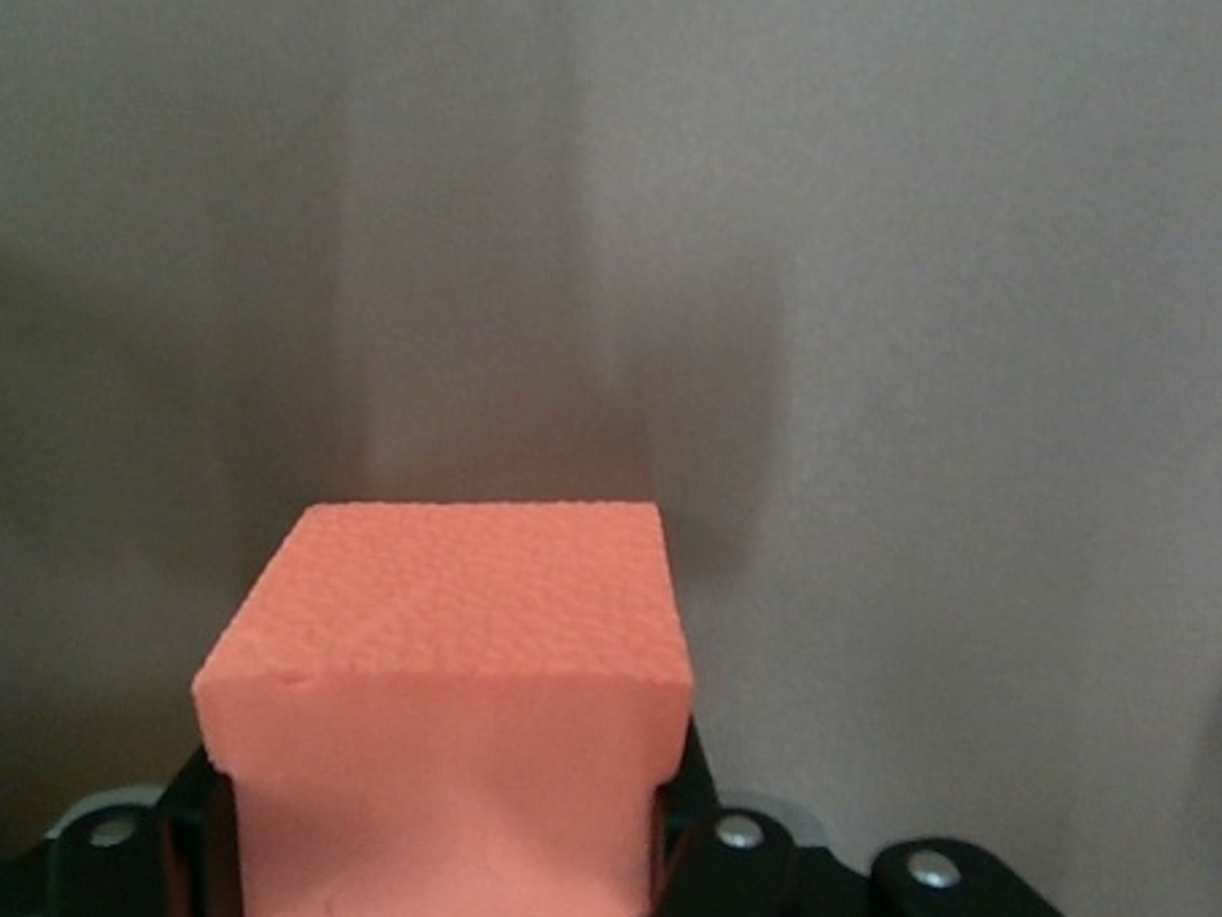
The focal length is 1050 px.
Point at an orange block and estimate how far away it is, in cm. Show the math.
Pixel: (443, 699)
Edge pixels: (214, 760), (678, 760)
Span in pixels = 678 - 214 = 464 px
Real span ≈ 5.8 cm
Distance from the camera = focal length × real span / span in pixels = 1050 × 5.8 / 464 = 13.1 cm
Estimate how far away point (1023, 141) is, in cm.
16.0
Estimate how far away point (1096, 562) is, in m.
0.17
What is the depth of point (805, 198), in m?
0.16
